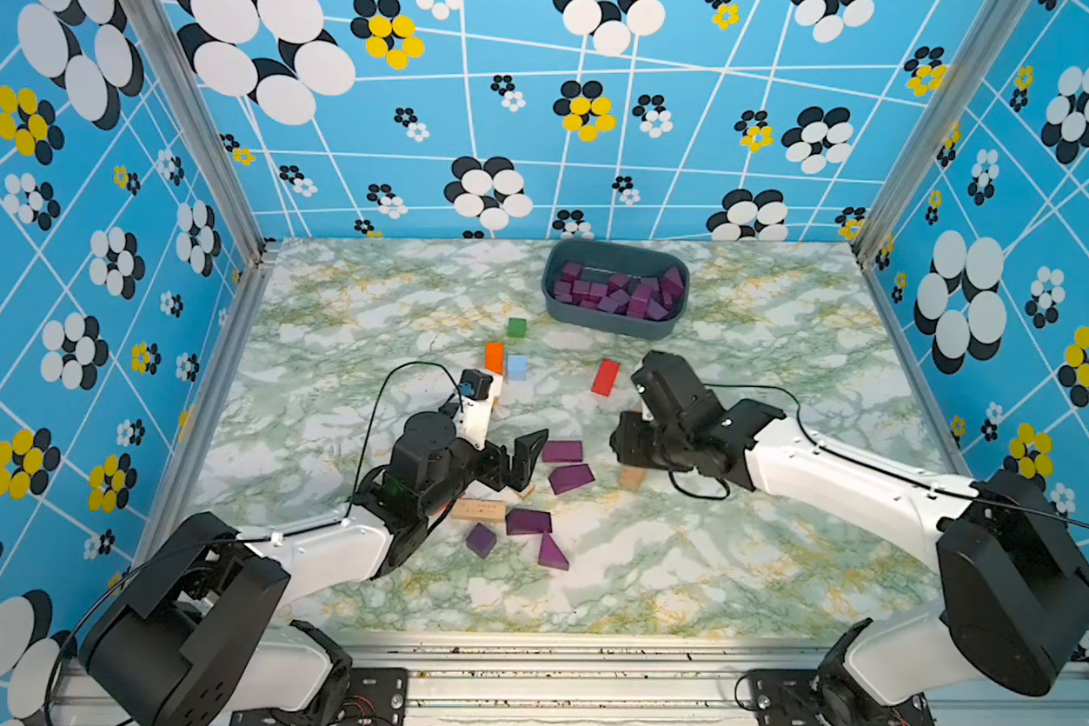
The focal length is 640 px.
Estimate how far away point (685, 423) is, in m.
0.675
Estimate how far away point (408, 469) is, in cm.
66.4
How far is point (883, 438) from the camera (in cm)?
97.4
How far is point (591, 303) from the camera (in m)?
1.112
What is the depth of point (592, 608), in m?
0.824
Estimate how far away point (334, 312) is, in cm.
113.7
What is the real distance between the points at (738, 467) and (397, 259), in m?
0.790
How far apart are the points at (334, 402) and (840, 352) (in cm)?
84.0
